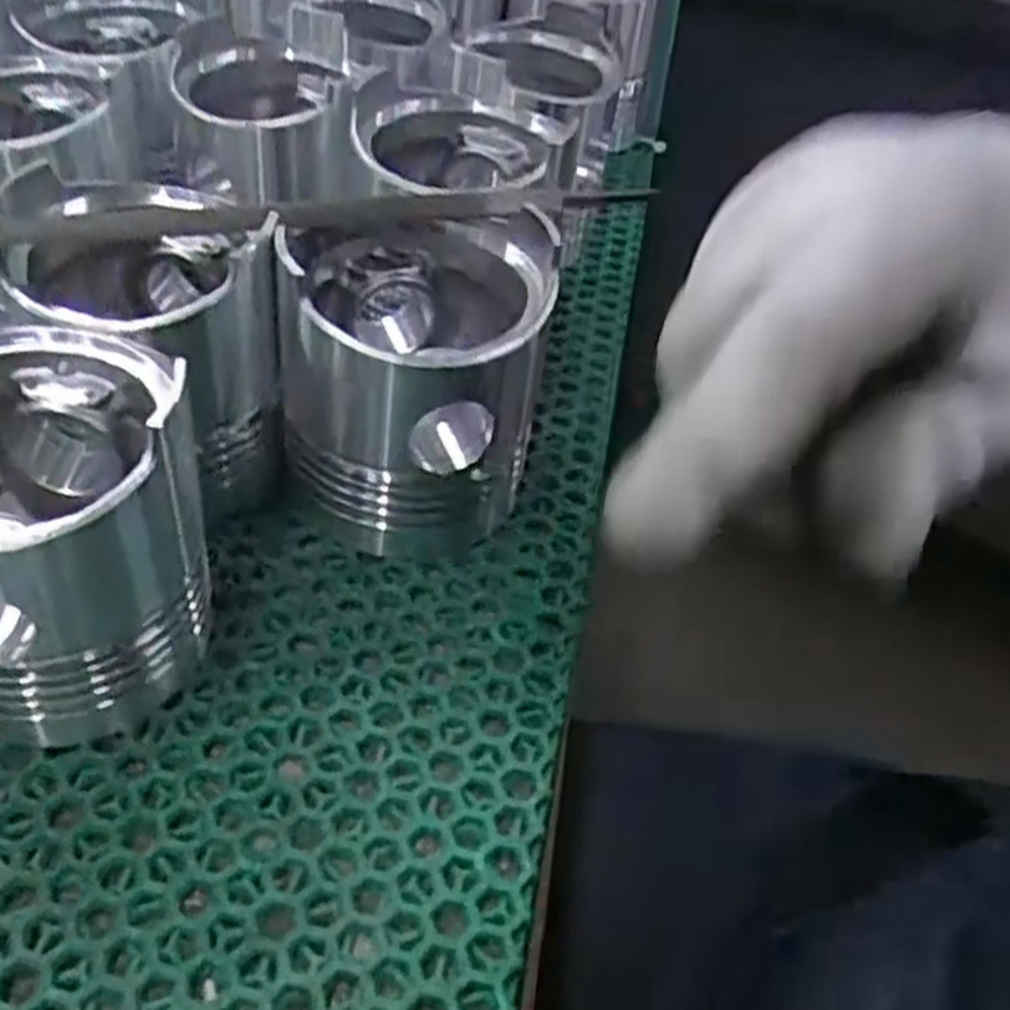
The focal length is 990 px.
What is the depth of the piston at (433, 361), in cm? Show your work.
Edges: (422, 221), (420, 559)
Real size ≈ 11.2 cm
Apparent size = √((422 - 420)² + (559 - 221)²) = 338 px
Distance from the camera = focal length × real size / apparent size = 990 × 11.2 / 338 = 32.8 cm
